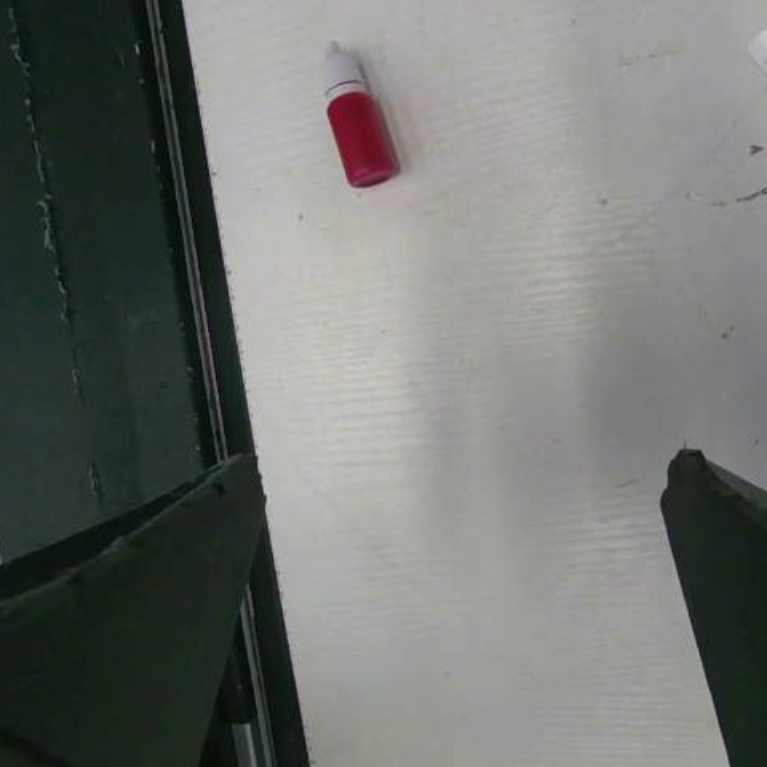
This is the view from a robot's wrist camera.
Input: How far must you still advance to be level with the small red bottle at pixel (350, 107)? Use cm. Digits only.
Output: 18.3
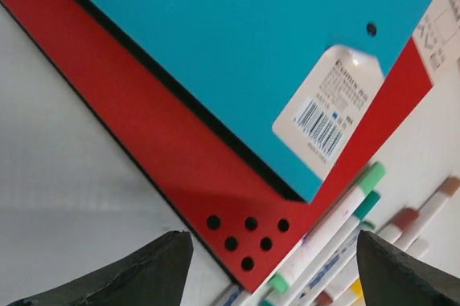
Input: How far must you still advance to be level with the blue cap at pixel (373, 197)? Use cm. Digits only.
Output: 8.3
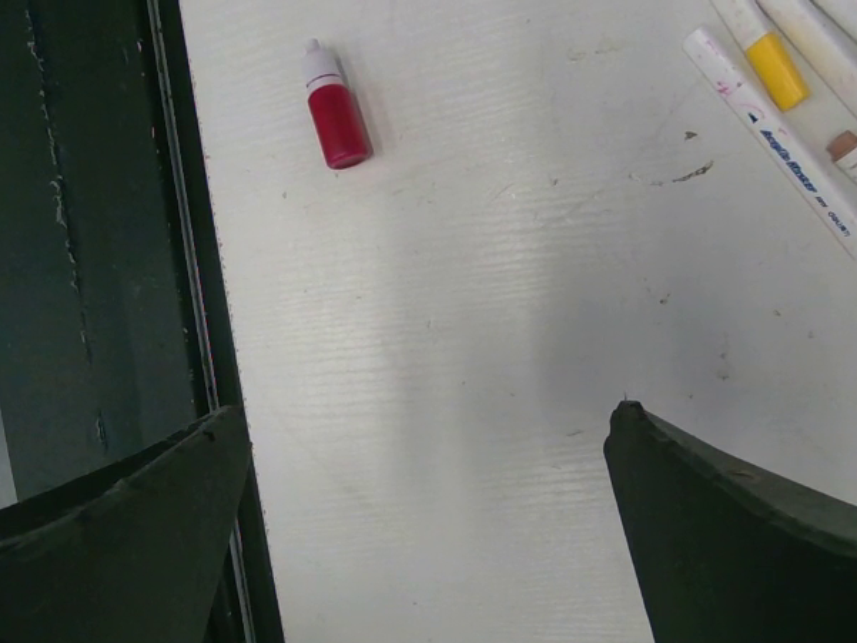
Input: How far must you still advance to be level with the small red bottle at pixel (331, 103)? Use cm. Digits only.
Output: 18.1
